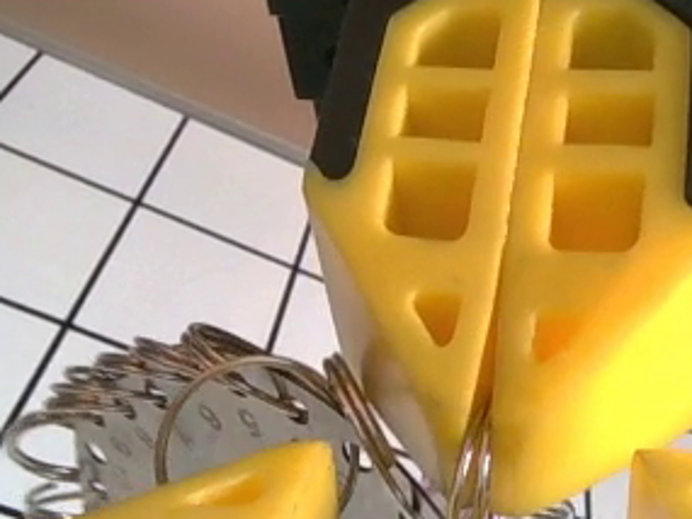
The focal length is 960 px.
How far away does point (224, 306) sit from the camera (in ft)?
1.810

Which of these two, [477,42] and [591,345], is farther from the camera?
[477,42]

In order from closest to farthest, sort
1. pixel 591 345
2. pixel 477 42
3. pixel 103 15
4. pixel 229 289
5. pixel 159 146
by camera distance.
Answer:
pixel 591 345 < pixel 477 42 < pixel 229 289 < pixel 159 146 < pixel 103 15

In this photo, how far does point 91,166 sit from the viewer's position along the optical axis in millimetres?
585

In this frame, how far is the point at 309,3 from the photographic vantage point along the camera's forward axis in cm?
15.9

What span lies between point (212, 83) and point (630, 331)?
0.650 m

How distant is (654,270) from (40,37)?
2.044 feet

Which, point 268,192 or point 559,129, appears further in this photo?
point 268,192

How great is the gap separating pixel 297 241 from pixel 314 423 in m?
0.492

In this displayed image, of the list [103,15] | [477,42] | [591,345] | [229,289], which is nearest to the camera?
[591,345]

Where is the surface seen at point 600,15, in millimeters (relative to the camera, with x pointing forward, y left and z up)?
(118, -33, 31)

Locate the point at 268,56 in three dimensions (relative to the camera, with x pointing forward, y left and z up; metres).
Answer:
(0.702, 0.056, 0.148)

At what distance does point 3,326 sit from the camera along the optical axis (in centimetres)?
49.2

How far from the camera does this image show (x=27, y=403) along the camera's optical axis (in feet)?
1.541

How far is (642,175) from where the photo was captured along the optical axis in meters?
0.106

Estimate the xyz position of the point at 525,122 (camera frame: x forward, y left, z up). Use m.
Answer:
(0.113, -0.022, 0.016)

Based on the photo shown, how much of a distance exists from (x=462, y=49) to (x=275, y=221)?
0.492m

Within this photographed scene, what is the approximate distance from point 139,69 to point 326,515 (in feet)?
2.190

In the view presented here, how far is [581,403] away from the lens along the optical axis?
3.91 inches

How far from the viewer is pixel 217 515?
8.0 centimetres

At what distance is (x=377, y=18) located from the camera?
0.126 metres

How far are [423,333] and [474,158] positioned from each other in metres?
0.022

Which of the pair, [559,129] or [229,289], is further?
[229,289]
